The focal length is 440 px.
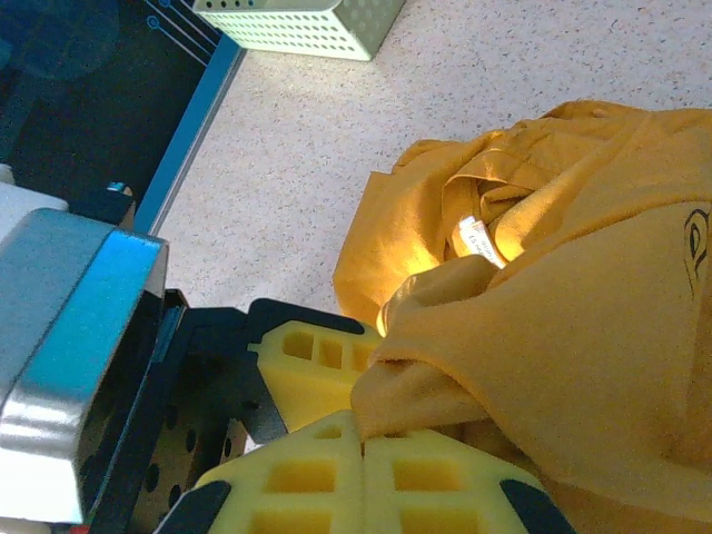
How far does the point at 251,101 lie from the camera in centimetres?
58.5

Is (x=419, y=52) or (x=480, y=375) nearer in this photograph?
(x=480, y=375)

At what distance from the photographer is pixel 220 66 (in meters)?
0.681

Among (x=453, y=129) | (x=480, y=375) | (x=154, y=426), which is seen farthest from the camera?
(x=453, y=129)

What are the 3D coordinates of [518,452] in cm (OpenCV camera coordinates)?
(3.3, 3.7, 8.9)

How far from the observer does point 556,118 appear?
0.970ft

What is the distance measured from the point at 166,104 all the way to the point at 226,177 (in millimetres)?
223

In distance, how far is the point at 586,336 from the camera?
102mm

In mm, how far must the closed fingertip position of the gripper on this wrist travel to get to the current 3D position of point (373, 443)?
19

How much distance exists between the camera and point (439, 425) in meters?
0.082

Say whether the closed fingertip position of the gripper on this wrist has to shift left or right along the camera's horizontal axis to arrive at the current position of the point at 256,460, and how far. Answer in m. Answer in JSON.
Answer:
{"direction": "left", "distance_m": 0.018}

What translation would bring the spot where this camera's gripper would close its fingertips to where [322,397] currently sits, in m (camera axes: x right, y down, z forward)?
(-0.013, 0.006, 0.046)

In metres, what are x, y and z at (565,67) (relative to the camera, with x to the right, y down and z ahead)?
(0.171, -0.167, 0.354)

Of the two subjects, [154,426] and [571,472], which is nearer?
[571,472]

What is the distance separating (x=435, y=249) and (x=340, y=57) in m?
0.330

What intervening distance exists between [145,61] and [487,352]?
0.724m

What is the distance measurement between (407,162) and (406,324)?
0.287m

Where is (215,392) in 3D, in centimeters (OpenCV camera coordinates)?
(-4.7, 4.0, 14.3)

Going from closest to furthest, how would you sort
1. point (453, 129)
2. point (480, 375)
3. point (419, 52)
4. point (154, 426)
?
point (480, 375) → point (154, 426) → point (453, 129) → point (419, 52)

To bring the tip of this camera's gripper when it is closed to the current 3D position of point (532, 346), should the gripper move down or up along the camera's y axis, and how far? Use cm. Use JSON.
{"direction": "up", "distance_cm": 1.8}

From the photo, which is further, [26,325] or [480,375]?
[480,375]

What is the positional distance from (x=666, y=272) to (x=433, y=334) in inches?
3.10

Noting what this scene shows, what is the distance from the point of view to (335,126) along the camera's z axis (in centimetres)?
48.1

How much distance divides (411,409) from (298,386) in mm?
64

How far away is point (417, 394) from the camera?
0.269ft

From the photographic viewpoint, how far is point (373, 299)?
1.078ft

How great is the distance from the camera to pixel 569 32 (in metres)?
0.361
